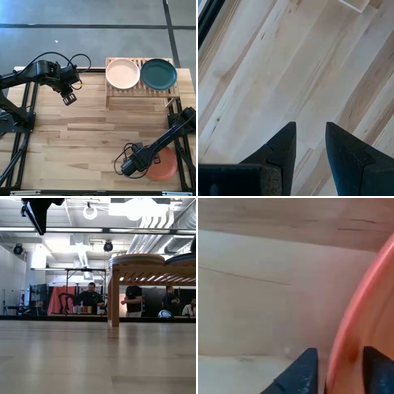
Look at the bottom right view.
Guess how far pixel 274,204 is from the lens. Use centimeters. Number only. 9.6
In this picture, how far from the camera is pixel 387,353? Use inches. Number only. 4.7
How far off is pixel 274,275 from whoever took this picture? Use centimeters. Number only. 10.5
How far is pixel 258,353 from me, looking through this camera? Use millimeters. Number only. 116
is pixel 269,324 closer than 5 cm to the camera no
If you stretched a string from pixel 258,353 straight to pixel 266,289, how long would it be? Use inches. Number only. 1.2
